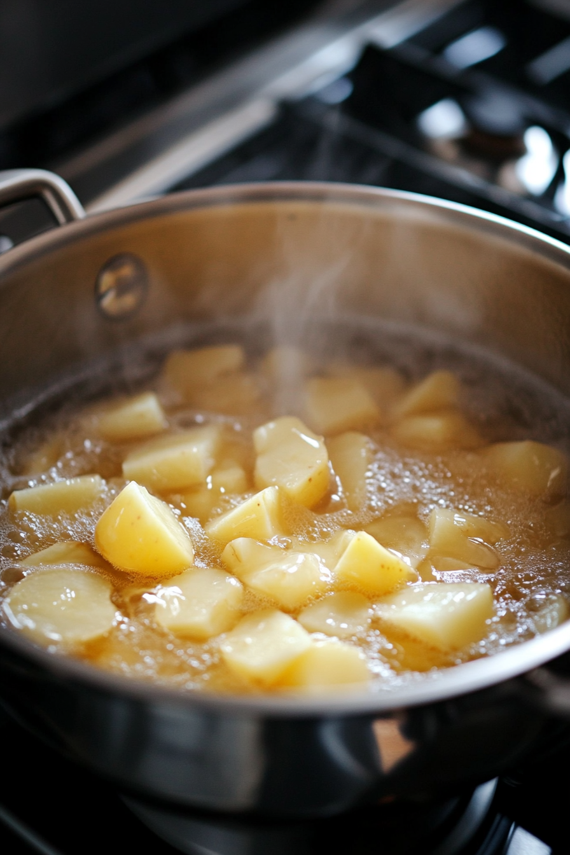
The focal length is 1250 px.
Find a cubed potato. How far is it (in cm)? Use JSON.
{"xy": [440, 612], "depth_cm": 40.1}
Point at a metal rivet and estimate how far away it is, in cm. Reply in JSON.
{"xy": [121, 286], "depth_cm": 51.2}
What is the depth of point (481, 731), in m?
0.333
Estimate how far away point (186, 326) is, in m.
0.547
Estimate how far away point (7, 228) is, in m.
0.564
